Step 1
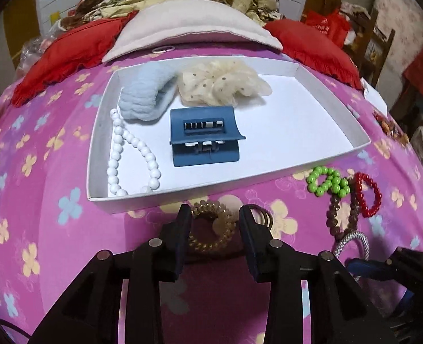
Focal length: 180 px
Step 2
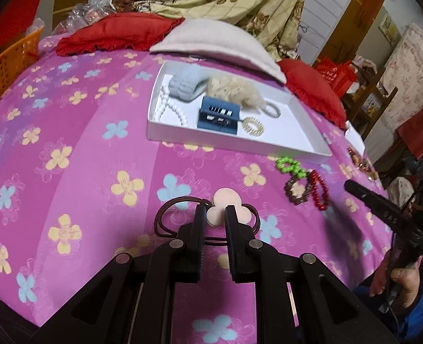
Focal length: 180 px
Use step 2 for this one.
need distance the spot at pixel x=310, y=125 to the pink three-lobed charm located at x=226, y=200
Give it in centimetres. Just about 33.5 cm.
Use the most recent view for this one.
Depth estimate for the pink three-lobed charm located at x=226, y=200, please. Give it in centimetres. Around 13.6 cm.
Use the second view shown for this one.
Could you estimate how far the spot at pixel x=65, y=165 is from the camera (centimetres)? Maybe 15.6 cm.
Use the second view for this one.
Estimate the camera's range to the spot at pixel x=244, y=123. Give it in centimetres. Its depth is about 29.1 cm.
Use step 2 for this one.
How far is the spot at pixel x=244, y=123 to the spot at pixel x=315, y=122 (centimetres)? 29.7 cm or so.
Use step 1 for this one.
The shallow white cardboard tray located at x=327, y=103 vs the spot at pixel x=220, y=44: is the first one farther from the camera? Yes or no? No.
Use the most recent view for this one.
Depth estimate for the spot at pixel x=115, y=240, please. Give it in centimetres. The camera is 13.9 cm from the spot at pixel x=115, y=240.
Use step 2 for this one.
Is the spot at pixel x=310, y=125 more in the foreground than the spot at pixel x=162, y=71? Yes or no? No.
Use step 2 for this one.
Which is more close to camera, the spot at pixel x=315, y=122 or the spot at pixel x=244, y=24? The spot at pixel x=315, y=122, I think.
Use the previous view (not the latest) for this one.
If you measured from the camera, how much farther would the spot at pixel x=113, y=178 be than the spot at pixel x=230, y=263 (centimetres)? Roughly 2.1 cm.
